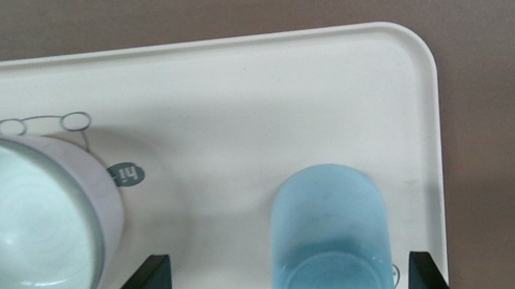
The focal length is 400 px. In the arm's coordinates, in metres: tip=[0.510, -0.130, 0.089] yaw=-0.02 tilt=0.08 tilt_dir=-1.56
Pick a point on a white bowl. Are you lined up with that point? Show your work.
White bowl: at (40, 220)
Spot straight below the gripper: (294, 241)
Offset right in the picture ~ -0.158 m
Offset up in the picture ~ -0.014 m (measured parallel to the ground, though from here the point appears above the landing spot)
Picture right, in the arm's axes = (cos(yaw), sin(yaw)) = (cos(-0.02), sin(-0.02)) = (1.000, -0.020)
Picture up, in the arm's axes = (-sin(yaw), cos(yaw)) = (0.020, 1.000)
Move = offset right * picture right + offset up * picture up = -0.158 * (1.000, -0.020) + (-0.014) * (0.020, 1.000) = (-0.158, -0.011) m
New position = tip + move = (0.510, -0.130) + (-0.158, -0.011) = (0.352, -0.141) m
Distance to move = sqrt((-0.158)**2 + (-0.011)**2) = 0.158 m
Lined up (within 0.02 m)? 0.158 >= 0.02, so no
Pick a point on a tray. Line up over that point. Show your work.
Tray: at (241, 83)
Spot straight below the gripper: (294, 241)
Offset right in the picture ~ -0.034 m
Offset up in the picture ~ 0.064 m
Picture right, in the arm's axes = (cos(yaw), sin(yaw)) = (cos(-0.02), sin(-0.02)) = (1.000, -0.020)
Picture up, in the arm's axes = (-sin(yaw), cos(yaw)) = (0.020, 1.000)
Move = offset right * picture right + offset up * picture up = -0.034 * (1.000, -0.020) + 0.064 * (0.020, 1.000) = (-0.033, 0.065) m
New position = tip + move = (0.510, -0.130) + (-0.033, 0.065) = (0.477, -0.065) m
Distance to move = sqrt((-0.033)**2 + 0.065**2) = 0.073 m
Lined up before the move (within 0.02 m)? 0.073 >= 0.02, so no
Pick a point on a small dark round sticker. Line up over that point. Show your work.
Small dark round sticker: at (127, 174)
Spot straight below the gripper: (294, 241)
Offset right in the picture ~ -0.110 m
Offset up in the picture ~ 0.008 m
Picture right, in the arm's axes = (cos(yaw), sin(yaw)) = (cos(-0.02), sin(-0.02)) = (1.000, -0.020)
Picture up, in the arm's axes = (-sin(yaw), cos(yaw)) = (0.020, 1.000)
Move = offset right * picture right + offset up * picture up = -0.110 * (1.000, -0.020) + 0.008 * (0.020, 1.000) = (-0.110, 0.010) m
New position = tip + move = (0.510, -0.130) + (-0.110, 0.010) = (0.400, -0.120) m
Distance to move = sqrt((-0.110)**2 + 0.010**2) = 0.110 m
Lined up before the move (within 0.02 m)? 0.110 >= 0.02, so no
